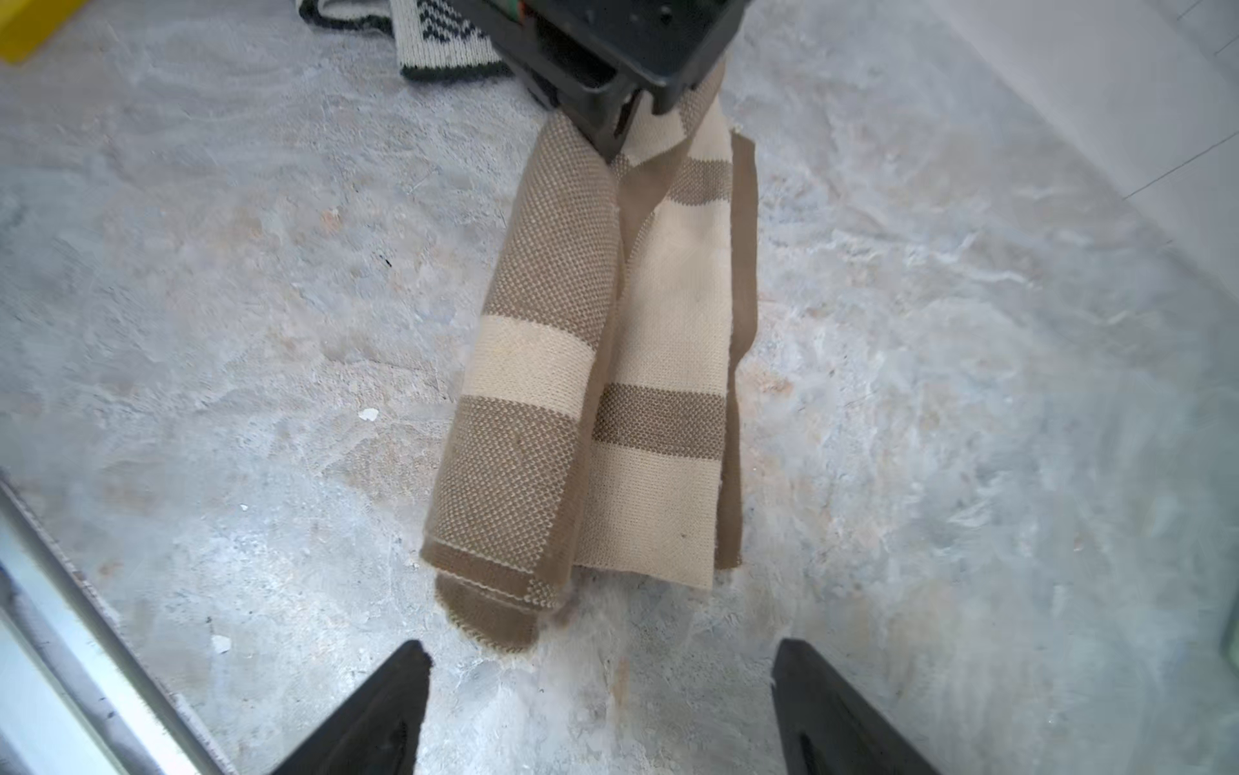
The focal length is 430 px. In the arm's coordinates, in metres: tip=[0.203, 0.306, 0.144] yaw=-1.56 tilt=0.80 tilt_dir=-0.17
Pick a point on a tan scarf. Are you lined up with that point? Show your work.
Tan scarf: pixel (639, 289)
Going straight down, the gripper lands at: (561, 593)
Gap right in the image ~ 0.039 m
Gap up in the image ~ 0.159 m
Image right, in the arm's axes = (cos(yaw), sin(yaw)) = (cos(-1.56), sin(-1.56)) = (0.011, -1.000)
Image up, in the arm's axes = (-sin(yaw), cos(yaw)) = (1.000, 0.011)
Move = gap right * image right + gap up * image up = 0.039 * (0.011, -1.000) + 0.159 * (1.000, 0.011) = (0.159, -0.037) m
New position = tip + move = (0.203, 0.306) + (0.159, -0.037) = (0.362, 0.269) m
Length of the move = sqrt(0.159**2 + (-0.037)**2) = 0.163 m
Lined up (within 0.02 m)? 0.163 >= 0.02, so no
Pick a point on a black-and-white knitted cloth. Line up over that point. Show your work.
Black-and-white knitted cloth: pixel (441, 44)
Going straight down, the gripper lands at: (561, 593)
Gap right in the image ~ -0.091 m
Gap up in the image ~ 0.304 m
Image right, in the arm's axes = (cos(yaw), sin(yaw)) = (cos(-1.56), sin(-1.56)) = (0.011, -1.000)
Image up, in the arm's axes = (-sin(yaw), cos(yaw)) = (1.000, 0.011)
Move = gap right * image right + gap up * image up = -0.091 * (0.011, -1.000) + 0.304 * (1.000, 0.011) = (0.303, 0.094) m
New position = tip + move = (0.203, 0.306) + (0.303, 0.094) = (0.506, 0.400) m
Length of the move = sqrt(0.303**2 + 0.094**2) = 0.317 m
Already lined up (within 0.02 m)? 0.317 >= 0.02, so no
